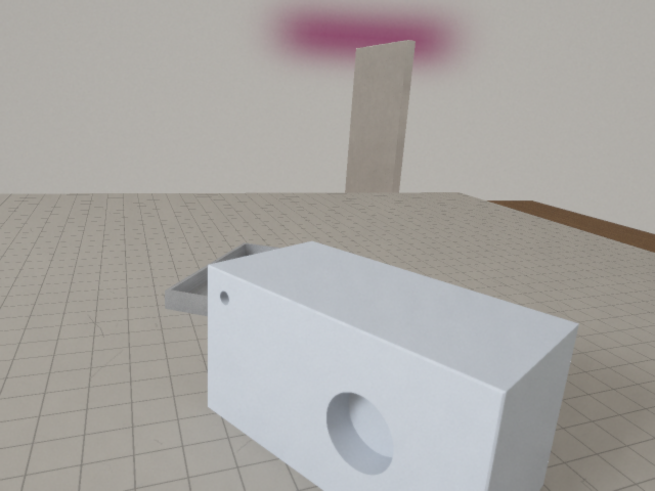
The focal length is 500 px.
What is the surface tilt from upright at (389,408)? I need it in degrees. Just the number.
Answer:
0
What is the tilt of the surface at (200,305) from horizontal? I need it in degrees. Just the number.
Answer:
90
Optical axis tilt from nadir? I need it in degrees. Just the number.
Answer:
74
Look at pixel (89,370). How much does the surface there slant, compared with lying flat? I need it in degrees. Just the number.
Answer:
0
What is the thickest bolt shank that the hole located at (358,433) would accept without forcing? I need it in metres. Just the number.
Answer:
0.023
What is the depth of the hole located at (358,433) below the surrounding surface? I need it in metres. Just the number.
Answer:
0.010
